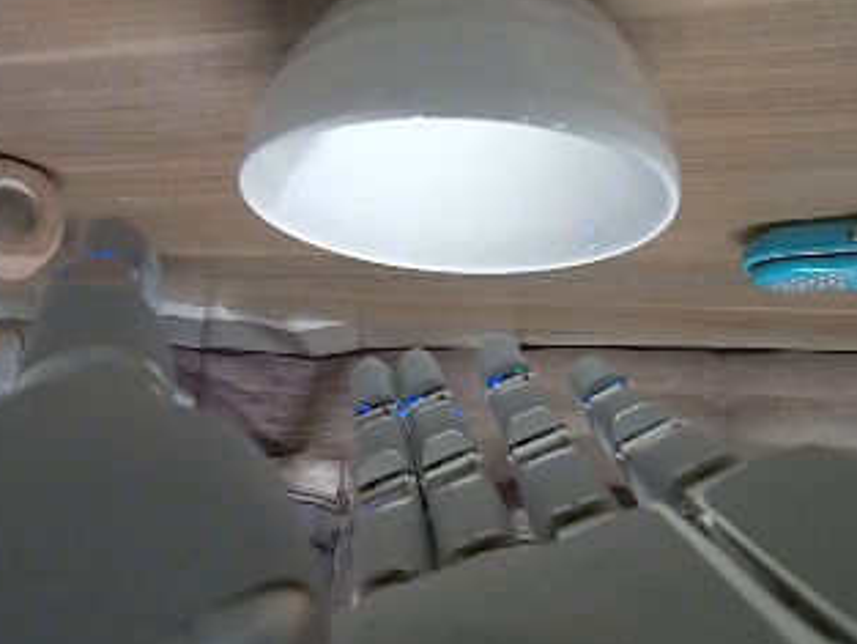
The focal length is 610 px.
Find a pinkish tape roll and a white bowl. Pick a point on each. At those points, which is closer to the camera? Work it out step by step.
Pinkish tape roll: at (6, 206), depth ≈ 38.4 cm
White bowl: at (458, 110), depth ≈ 13.7 cm
Depths: 13.7 < 38.4
Answer: white bowl
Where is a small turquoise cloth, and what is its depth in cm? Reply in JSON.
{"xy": [839, 250], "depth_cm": 34.0}
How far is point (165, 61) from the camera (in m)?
0.25
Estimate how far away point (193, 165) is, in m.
0.35
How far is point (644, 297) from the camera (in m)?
0.56
